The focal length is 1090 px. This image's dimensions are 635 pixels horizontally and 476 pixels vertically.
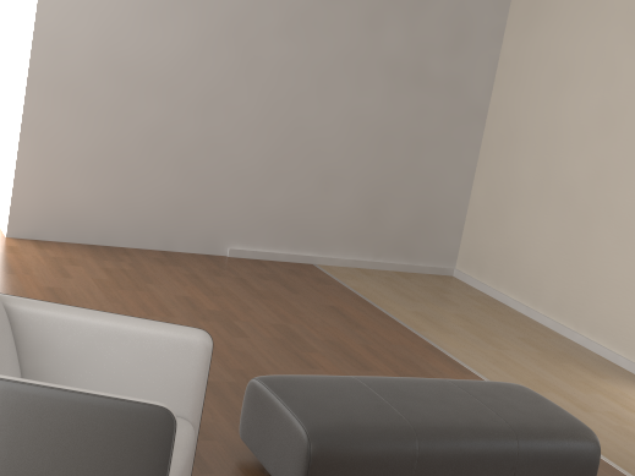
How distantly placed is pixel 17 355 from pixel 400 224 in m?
5.04

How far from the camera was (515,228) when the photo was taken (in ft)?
25.7

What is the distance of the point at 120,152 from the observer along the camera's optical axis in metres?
7.28

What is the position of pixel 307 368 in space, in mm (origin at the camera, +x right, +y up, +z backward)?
(-48, -661, -5487)

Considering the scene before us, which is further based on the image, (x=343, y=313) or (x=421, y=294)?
(x=421, y=294)

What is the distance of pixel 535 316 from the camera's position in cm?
750

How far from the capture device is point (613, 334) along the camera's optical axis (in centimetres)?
676

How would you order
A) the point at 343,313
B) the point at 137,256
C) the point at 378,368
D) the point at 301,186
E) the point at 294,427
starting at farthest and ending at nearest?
the point at 301,186, the point at 137,256, the point at 343,313, the point at 378,368, the point at 294,427

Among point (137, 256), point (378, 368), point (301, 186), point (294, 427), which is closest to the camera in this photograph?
point (294, 427)

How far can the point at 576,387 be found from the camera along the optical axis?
19.7 feet

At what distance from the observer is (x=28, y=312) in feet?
11.4

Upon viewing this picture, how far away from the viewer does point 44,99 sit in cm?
702

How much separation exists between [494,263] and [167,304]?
2835 millimetres

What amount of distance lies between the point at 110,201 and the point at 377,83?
2.08 meters

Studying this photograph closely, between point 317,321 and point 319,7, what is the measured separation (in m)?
2.38

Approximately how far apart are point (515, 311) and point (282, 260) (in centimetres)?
173

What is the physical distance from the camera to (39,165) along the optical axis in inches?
280

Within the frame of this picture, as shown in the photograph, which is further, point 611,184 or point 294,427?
point 611,184

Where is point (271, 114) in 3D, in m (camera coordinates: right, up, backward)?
(-0.32, 0.86, -7.63)

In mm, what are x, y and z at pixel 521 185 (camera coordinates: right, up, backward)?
(1487, 383, -7816)

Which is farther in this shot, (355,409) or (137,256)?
(137,256)

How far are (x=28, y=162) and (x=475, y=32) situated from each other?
11.0ft

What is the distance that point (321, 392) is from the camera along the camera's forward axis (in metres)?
4.07
